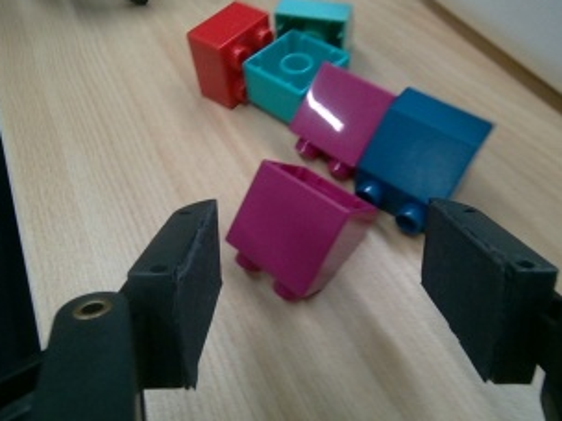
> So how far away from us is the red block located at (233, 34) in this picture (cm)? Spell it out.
sixteen centimetres
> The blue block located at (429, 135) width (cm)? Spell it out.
three centimetres
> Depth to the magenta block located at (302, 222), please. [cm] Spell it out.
eleven centimetres
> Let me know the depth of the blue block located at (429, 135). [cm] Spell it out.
thirteen centimetres
